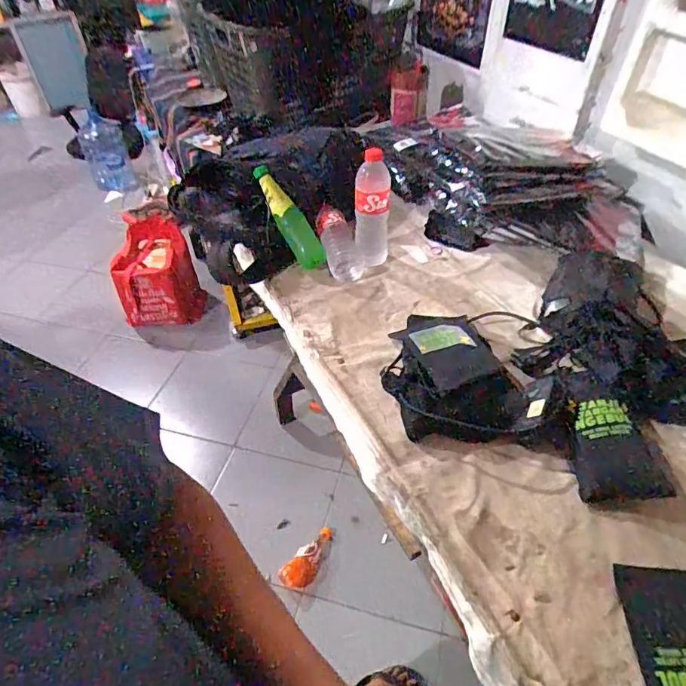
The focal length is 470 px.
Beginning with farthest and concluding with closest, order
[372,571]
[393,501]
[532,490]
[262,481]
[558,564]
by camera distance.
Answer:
[262,481] → [372,571] → [393,501] → [532,490] → [558,564]

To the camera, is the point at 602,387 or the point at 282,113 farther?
the point at 282,113

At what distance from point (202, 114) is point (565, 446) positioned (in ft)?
4.93

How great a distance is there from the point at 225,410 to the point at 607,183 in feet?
4.95

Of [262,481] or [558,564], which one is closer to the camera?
[558,564]

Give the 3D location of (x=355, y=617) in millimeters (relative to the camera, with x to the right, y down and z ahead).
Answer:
(35, 779, 1333)

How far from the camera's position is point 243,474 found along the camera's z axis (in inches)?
65.44

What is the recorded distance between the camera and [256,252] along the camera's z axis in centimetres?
97.0

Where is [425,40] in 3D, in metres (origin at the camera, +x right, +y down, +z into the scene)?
(0.242, -0.887, 1.378)

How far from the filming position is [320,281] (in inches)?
36.03

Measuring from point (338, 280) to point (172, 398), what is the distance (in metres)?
1.32

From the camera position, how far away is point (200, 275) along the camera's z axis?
85.54 inches

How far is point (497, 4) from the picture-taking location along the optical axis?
3.654ft

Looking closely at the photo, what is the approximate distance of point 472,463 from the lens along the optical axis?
612mm

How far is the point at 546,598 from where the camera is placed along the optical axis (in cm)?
48.4

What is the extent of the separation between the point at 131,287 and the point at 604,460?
2007mm

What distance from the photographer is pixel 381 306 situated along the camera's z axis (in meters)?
0.86

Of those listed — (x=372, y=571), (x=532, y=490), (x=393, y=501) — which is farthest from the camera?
(x=372, y=571)

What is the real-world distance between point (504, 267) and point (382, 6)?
91.8cm

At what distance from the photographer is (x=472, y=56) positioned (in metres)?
1.34

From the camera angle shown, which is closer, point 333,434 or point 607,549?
point 607,549

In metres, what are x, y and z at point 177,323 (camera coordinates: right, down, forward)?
(-0.749, -0.087, 2.130)

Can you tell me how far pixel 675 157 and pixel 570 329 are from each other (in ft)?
1.10
